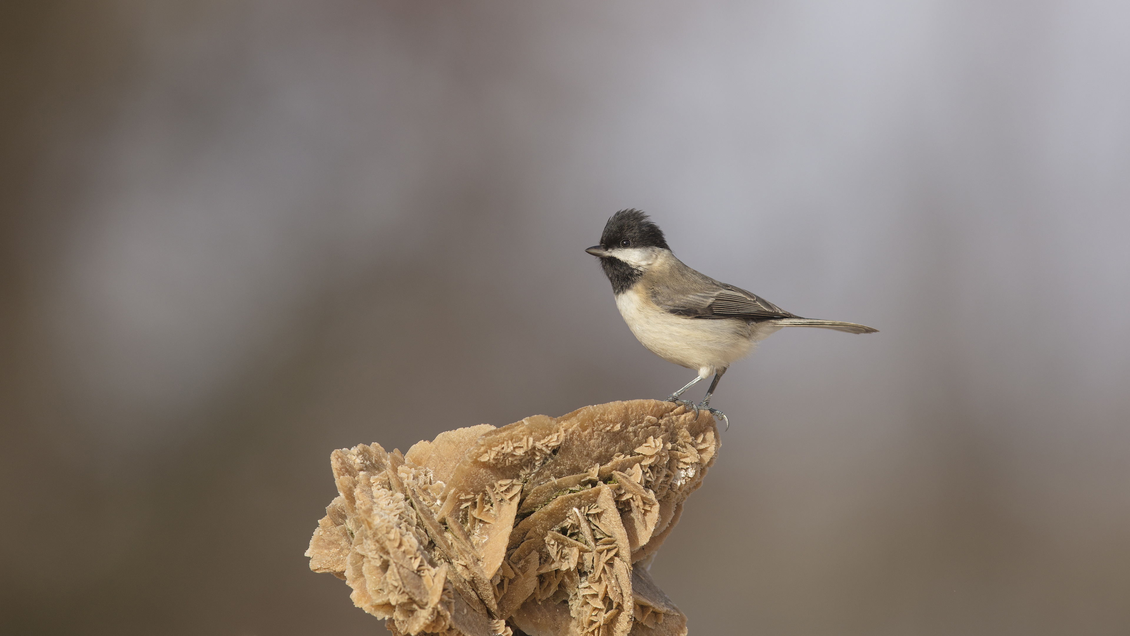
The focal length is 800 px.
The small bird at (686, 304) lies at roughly 345 millimetres from the camera.
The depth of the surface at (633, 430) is 267 millimetres.
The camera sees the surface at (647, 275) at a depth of 350 millimetres.
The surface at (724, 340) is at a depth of 342 millimetres.
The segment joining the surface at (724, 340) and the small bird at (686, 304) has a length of 22 millimetres.
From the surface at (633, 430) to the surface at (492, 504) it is 52 millimetres.
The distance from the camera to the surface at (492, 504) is 253 millimetres.
